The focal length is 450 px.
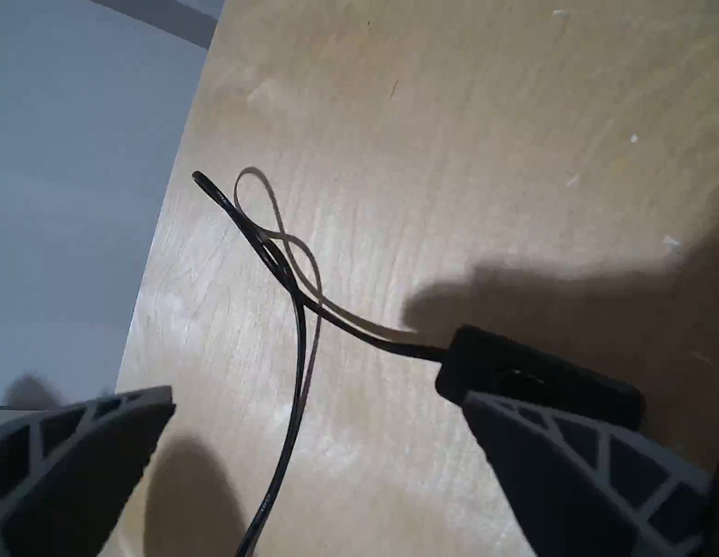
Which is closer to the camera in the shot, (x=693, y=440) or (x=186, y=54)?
(x=693, y=440)

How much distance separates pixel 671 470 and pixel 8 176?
1.59 metres

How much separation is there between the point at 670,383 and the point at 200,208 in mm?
325

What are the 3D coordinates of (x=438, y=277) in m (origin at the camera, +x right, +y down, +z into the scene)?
(0.031, 0.000, 0.176)

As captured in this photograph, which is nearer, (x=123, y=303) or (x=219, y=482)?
(x=219, y=482)

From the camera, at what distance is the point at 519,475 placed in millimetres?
88

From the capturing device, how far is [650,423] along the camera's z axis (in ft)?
0.39

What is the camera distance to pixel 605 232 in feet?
0.44

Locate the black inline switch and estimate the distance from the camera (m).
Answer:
[537, 383], 0.127 m

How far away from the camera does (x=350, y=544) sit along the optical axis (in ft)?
0.62

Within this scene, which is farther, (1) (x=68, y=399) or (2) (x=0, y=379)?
(1) (x=68, y=399)

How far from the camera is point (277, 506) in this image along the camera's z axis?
9.00 inches

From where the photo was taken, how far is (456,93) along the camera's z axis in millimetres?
180

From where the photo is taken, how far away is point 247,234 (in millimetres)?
276

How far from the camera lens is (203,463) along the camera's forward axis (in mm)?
292

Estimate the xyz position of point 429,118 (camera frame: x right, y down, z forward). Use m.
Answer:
(0.031, -0.068, 0.189)

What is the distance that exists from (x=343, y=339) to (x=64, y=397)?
167.4 cm

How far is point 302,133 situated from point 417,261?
0.391 feet
